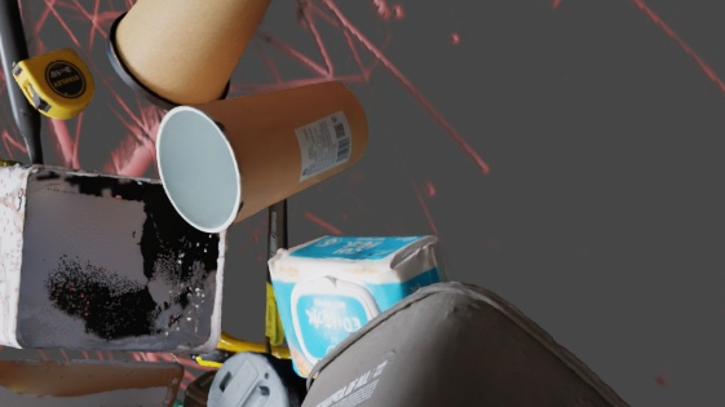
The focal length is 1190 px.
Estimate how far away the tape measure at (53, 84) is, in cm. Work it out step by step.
Edges: (13, 78), (93, 78)
Actual span parallel to the image plane ≈ 6.6 cm
Span in the image = 93 - 13 = 80 px
Depth = focal length × actual span / span in the image = 1190 × 6.6 / 80 = 98.2 cm
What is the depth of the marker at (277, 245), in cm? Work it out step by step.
Edges: (278, 202), (275, 352)
Actual span parallel to the image plane ≈ 11.0 cm
Span in the image = √((278 - 275)² + (352 - 202)²) = 150 px
Depth = focal length × actual span / span in the image = 1190 × 11.0 / 150 = 87.3 cm
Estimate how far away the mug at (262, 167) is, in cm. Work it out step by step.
Edges: (157, 172), (369, 133)
Actual span parallel to the image plane ≈ 13.5 cm
Span in the image = √((369 - 157)² + (172 - 133)²) = 216 px
Depth = focal length × actual span / span in the image = 1190 × 13.5 / 216 = 74.4 cm
